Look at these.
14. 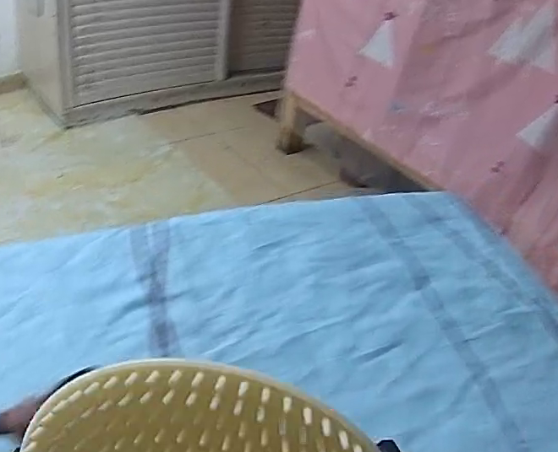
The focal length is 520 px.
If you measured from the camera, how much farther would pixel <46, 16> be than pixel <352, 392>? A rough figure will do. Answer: roughly 151 centimetres
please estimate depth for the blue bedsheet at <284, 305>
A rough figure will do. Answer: roughly 28 centimetres
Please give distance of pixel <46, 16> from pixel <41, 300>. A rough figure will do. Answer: roughly 189 centimetres
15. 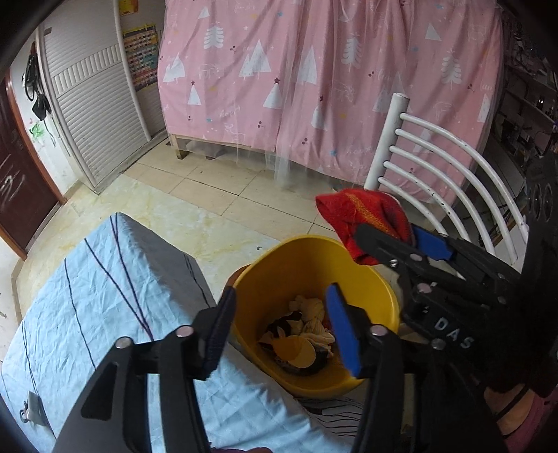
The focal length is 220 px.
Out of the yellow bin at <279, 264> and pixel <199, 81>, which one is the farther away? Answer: pixel <199, 81>
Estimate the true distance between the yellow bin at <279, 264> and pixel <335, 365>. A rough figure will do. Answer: roughly 24 centimetres
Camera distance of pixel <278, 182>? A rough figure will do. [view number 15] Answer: roughly 126 centimetres
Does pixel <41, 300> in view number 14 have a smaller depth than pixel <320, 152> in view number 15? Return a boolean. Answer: true
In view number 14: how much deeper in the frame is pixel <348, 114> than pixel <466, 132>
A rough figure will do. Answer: roughly 28 centimetres
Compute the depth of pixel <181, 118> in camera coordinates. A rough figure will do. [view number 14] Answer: roughly 214 centimetres
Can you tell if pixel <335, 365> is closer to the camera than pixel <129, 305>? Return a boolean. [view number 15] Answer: false
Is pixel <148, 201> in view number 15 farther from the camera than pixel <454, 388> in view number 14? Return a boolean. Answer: true
